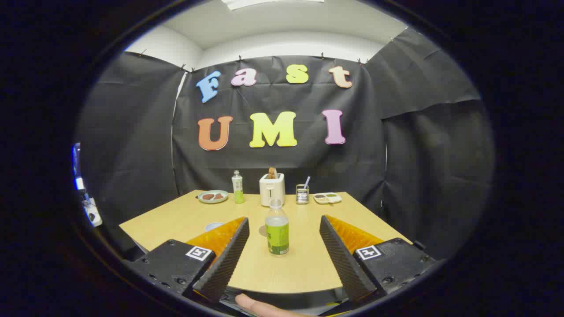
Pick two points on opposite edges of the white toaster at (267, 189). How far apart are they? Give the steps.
Real size ≈ 13.2 cm
Endpoints: (259, 190), (284, 189)
Apparent size = sqrt((284 - 259)^2 + (190 - 189)^2) = 25 px
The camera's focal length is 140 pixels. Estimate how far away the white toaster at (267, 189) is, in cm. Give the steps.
Distance from the camera = focal length * real size / apparent size = 140 * 13.2 / 25 = 73.9 cm
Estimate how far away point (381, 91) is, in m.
0.859
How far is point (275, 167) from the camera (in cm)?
100.9
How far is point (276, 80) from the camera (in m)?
0.987
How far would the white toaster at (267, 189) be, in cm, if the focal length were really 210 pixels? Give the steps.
Distance from the camera = focal length * real size / apparent size = 210 * 13.2 / 25 = 110.9 cm
